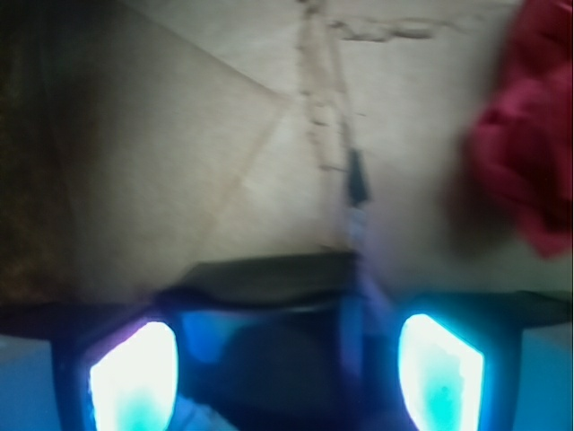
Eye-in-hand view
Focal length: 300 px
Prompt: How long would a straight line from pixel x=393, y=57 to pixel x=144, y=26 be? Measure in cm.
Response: 7.2

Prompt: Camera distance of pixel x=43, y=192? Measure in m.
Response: 0.097

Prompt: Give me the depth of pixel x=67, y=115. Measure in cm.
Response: 9.4

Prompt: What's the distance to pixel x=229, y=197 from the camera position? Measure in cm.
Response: 8.7

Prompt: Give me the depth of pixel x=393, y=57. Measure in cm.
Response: 7.3

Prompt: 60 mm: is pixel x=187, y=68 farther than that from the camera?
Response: Yep

